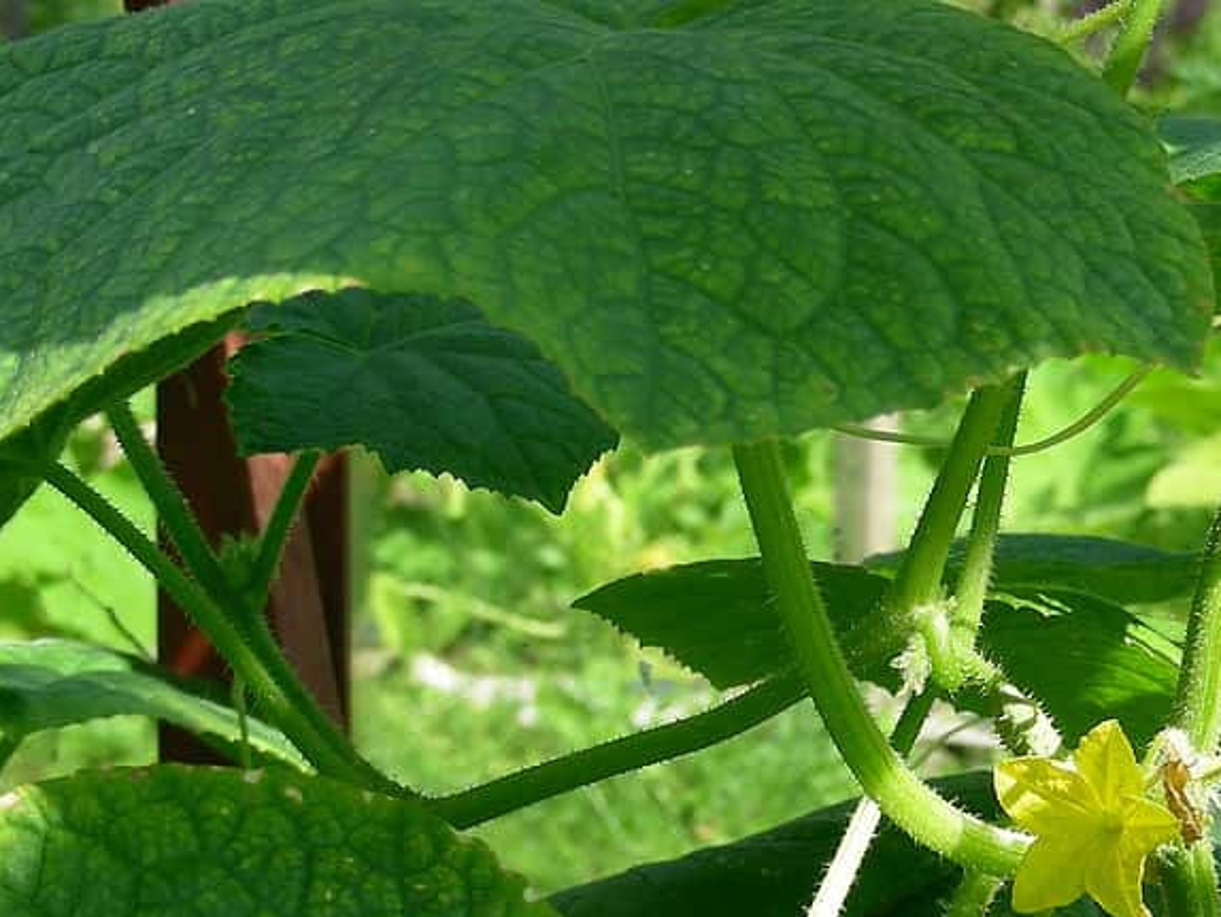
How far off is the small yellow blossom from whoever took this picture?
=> 57.7 cm
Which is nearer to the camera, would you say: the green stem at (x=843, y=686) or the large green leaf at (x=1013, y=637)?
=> the green stem
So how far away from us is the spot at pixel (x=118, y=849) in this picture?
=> 57.7 cm
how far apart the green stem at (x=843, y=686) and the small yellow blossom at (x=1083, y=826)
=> 5.0 cm
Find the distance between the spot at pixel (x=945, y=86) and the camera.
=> 53.9 cm
